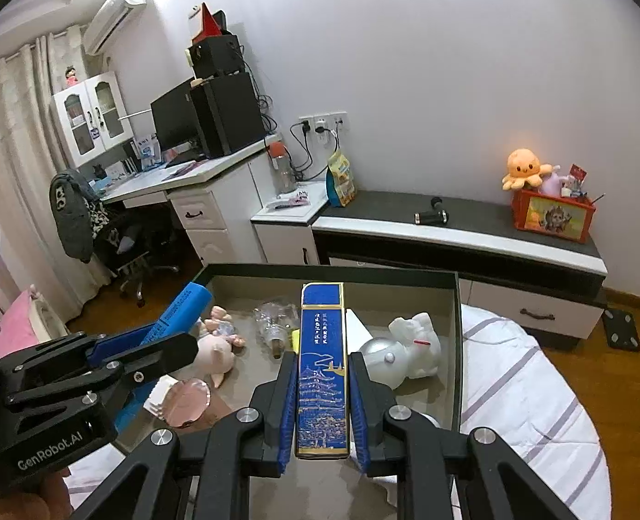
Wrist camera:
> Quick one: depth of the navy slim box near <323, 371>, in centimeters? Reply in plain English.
It's 10.4 centimetres away.
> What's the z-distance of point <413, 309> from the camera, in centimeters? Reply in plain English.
Point <413, 309> sits about 25.3 centimetres away.
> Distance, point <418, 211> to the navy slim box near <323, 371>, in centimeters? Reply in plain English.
My estimate is 108.2 centimetres.
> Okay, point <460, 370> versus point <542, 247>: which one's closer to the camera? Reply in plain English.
Pretty sure it's point <460, 370>.
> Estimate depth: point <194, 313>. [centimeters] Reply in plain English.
Around 14.0 centimetres.
